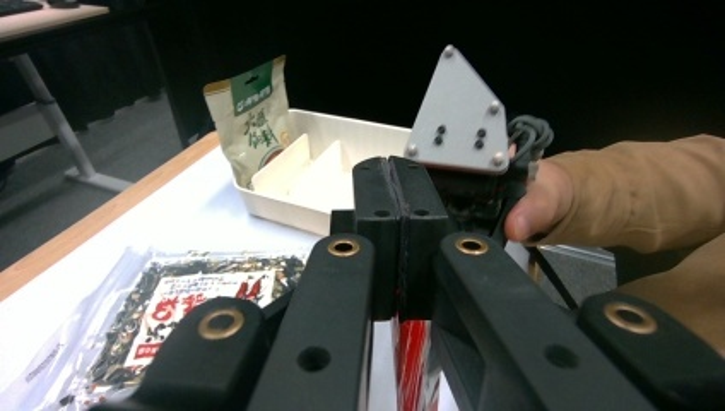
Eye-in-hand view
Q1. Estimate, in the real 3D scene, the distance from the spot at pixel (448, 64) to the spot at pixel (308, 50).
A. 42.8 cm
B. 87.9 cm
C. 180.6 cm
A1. B

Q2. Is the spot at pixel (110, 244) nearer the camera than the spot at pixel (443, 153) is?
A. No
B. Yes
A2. A

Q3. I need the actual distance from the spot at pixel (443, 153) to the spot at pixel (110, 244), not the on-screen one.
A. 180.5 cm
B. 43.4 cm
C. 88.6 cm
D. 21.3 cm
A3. B

